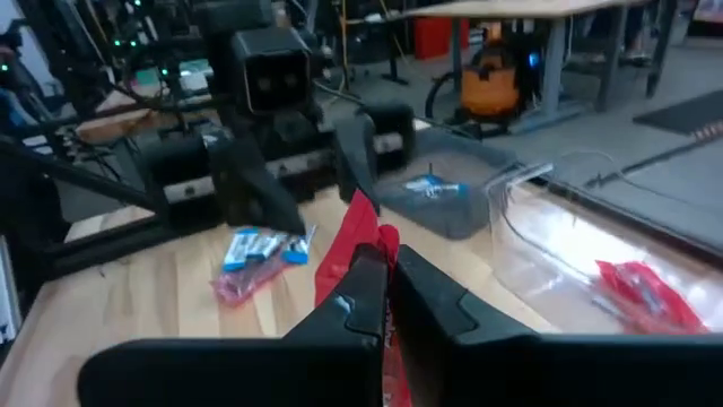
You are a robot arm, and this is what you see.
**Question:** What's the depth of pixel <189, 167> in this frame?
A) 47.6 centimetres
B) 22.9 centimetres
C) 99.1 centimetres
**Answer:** B

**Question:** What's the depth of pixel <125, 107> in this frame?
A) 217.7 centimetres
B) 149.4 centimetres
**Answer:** B

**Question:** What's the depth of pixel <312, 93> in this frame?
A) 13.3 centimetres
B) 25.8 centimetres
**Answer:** B

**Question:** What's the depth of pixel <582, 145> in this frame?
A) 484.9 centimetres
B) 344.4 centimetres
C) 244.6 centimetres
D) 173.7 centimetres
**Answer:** C

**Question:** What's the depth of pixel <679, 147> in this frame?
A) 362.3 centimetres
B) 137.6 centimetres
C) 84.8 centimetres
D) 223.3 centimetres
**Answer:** D

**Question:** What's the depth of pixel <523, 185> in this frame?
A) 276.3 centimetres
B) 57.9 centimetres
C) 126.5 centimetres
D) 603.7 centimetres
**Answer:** B

